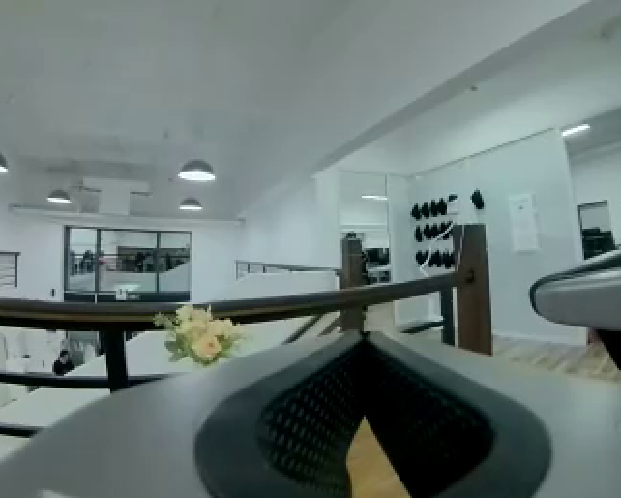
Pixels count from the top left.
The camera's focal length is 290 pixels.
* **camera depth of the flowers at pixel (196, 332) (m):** 0.61
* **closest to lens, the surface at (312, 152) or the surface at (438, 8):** surface at (438, 8)
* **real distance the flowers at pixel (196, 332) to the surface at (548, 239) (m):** 3.43
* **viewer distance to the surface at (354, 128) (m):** 2.35
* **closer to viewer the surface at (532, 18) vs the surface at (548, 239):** surface at (532, 18)
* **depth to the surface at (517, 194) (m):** 2.87
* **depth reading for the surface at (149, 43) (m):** 2.61
